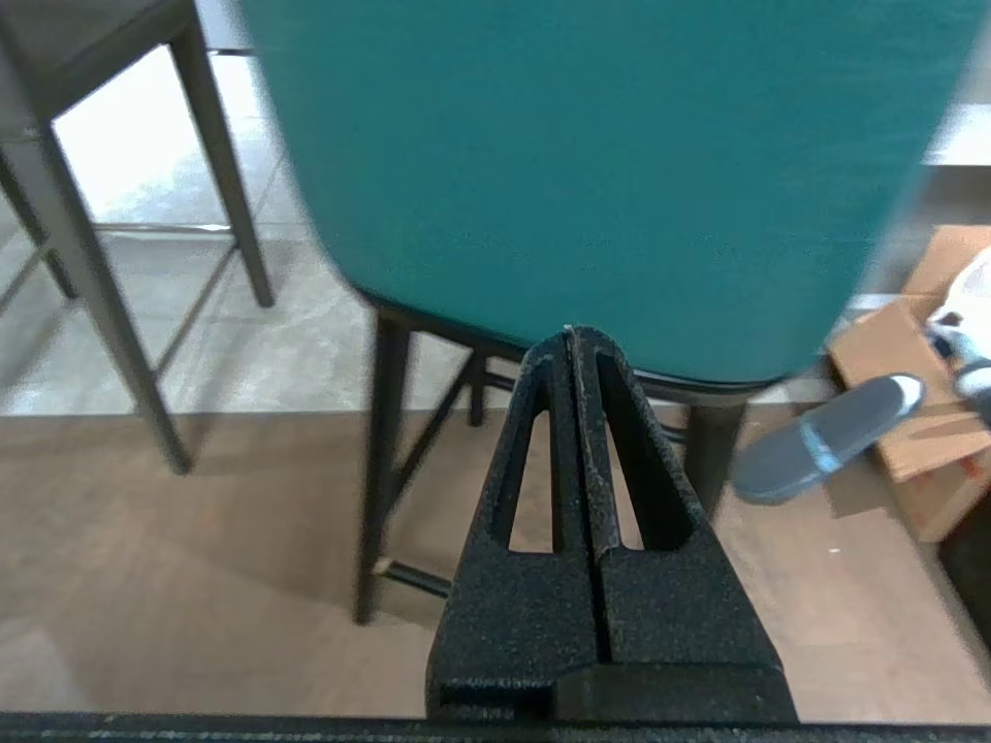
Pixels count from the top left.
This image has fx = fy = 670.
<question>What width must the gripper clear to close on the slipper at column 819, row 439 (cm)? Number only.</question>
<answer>9.4</answer>
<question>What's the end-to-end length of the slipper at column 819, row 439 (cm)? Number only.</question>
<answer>29.7</answer>
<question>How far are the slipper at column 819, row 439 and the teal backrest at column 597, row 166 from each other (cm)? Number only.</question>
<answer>78.1</answer>
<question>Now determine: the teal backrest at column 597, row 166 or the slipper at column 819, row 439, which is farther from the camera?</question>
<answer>slipper</answer>
